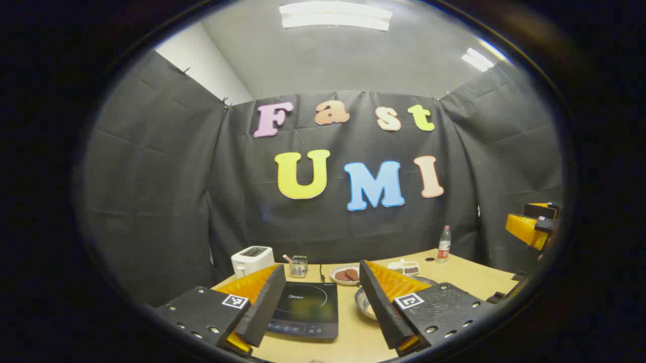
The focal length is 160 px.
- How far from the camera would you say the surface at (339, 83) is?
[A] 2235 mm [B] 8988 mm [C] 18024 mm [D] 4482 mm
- A
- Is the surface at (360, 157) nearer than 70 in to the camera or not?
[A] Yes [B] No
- A
